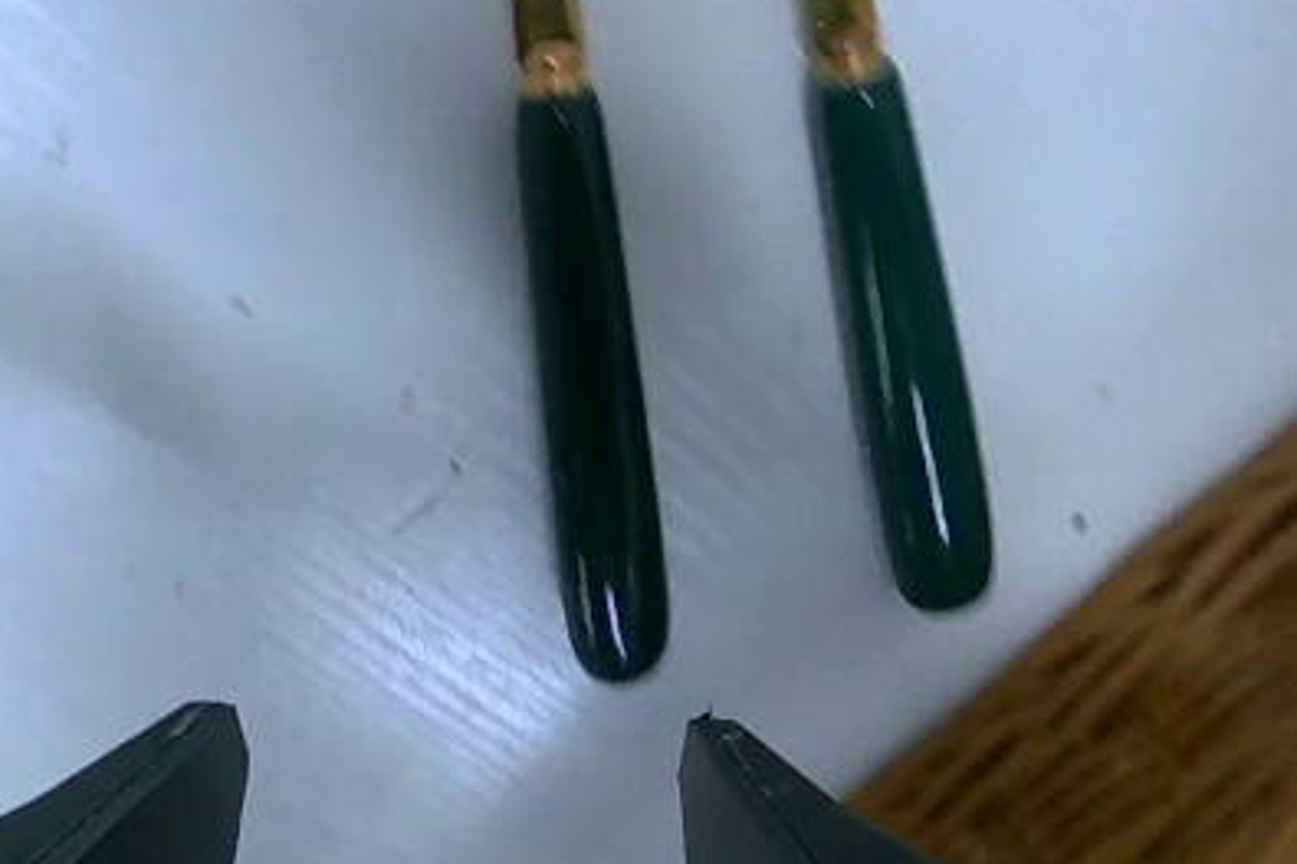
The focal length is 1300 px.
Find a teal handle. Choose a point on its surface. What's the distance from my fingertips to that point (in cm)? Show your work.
Where the fingertips would meet: pixel (449, 738), depth ≈ 14.9 cm
Teal handle: pixel (891, 300), depth ≈ 16.3 cm
Ahead = object depth - fingertip depth = 16.3 - 14.9 = 1.4 cm
Right of the fingertips ≈ 5.5 cm
Down from the fingertips ≈ -5.4 cm
Total distance = √(ahead² + right² + down²) = √(1.4² + 5.5² + (-5.4)²) = 7.8 cm
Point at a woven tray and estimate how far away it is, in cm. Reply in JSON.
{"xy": [1265, 770], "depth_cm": 16.1}
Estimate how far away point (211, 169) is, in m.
0.15
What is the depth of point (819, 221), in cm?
16.6
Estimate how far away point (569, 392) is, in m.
0.16
